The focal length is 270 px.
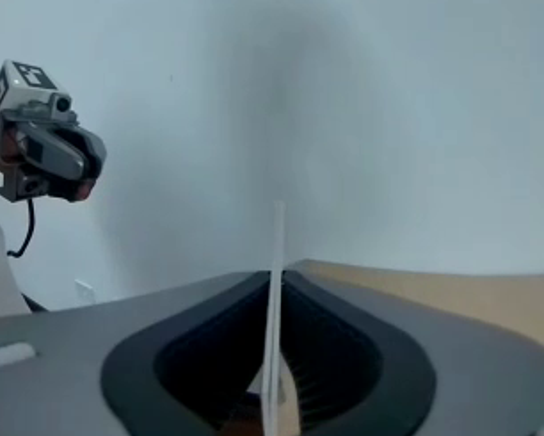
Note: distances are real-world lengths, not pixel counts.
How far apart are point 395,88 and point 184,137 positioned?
46.7 cm

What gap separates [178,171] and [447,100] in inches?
23.82

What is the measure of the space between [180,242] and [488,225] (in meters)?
0.74

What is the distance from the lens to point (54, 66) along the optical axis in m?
0.60

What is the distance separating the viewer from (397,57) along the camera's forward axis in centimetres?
41.2

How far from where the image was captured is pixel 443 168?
1.583ft

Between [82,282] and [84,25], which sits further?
[82,282]

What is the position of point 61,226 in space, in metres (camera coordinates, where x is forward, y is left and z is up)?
(0.822, 0.728, -0.069)

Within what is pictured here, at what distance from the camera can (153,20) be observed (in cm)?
48.0

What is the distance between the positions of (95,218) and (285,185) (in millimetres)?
600

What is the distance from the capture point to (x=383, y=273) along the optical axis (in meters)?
0.60

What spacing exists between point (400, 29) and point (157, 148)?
598 mm

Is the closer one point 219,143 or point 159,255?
point 219,143

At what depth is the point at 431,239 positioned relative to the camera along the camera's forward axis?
1.809 feet

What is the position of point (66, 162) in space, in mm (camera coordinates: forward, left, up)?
(244, 219, 47)

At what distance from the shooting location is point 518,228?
1.644 feet

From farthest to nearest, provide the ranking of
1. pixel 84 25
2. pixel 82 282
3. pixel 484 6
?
1. pixel 82 282
2. pixel 84 25
3. pixel 484 6

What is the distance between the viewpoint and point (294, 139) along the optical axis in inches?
20.62

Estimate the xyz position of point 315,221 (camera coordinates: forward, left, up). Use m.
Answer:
(0.589, -0.094, -0.009)

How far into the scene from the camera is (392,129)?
47.2 centimetres

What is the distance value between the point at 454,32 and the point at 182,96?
1.930ft

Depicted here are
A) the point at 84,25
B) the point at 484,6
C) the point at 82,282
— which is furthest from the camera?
the point at 82,282

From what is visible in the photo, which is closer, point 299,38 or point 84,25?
point 299,38
